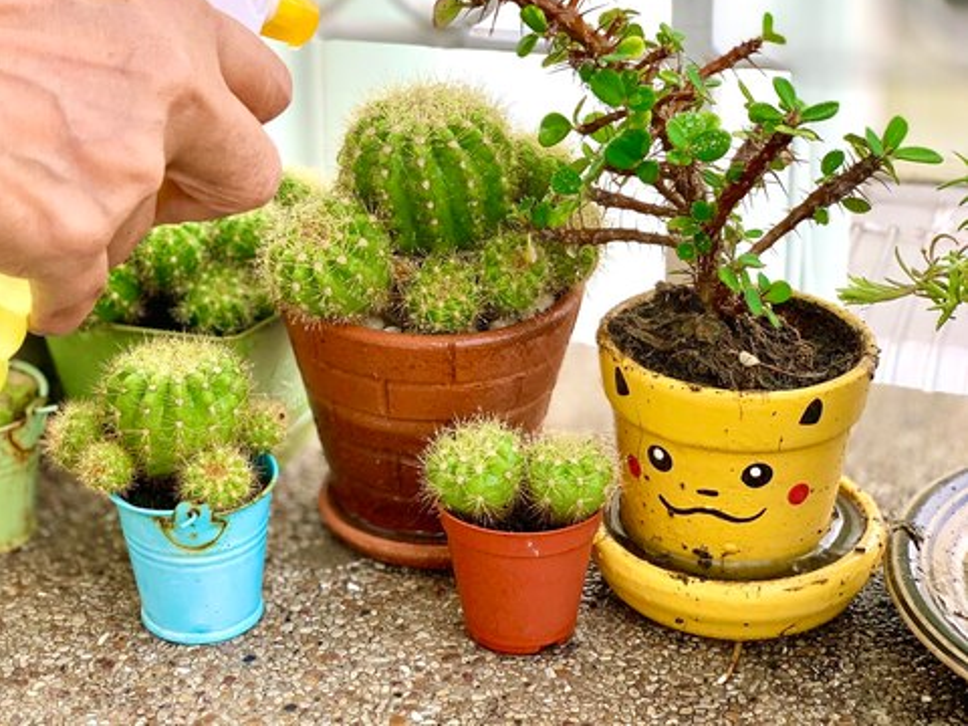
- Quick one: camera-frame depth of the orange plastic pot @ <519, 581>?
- roughly 77.6cm
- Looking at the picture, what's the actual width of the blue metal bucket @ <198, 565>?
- roughly 7.0cm
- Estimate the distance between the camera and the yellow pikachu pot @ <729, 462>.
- roughly 76.5cm
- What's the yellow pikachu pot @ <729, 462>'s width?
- roughly 10.6cm
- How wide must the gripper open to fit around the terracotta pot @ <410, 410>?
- roughly 11.1cm
